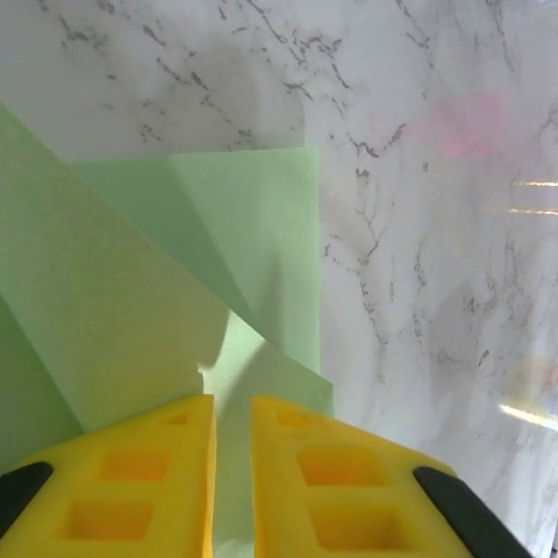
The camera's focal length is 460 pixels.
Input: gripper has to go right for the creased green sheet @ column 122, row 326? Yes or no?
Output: no
